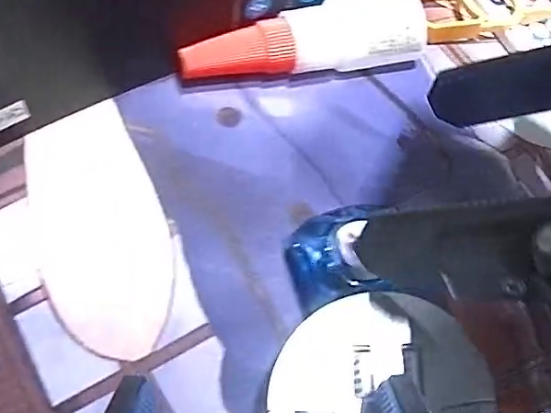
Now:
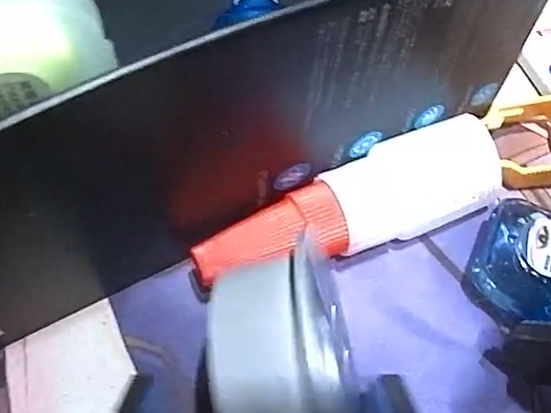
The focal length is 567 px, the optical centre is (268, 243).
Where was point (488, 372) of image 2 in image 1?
[405, 154]
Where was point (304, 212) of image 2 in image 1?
[265, 36]
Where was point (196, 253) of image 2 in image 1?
[181, 54]
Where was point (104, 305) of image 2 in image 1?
[109, 103]
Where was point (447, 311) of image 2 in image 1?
[379, 114]
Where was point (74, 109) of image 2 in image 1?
out of view
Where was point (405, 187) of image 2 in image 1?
[341, 19]
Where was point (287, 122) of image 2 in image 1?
out of view
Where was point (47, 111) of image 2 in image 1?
out of view
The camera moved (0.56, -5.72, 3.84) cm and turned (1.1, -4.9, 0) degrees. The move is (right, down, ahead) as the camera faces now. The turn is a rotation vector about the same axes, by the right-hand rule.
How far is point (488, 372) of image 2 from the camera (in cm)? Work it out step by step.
In image 1: (405, 154)
Lens distortion: too large to triangulate
Estimated depth ≈ 13.6 cm
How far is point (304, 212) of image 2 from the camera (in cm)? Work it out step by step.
In image 1: (265, 36)
Lens distortion: too large to triangulate
Estimated depth ≈ 13.5 cm
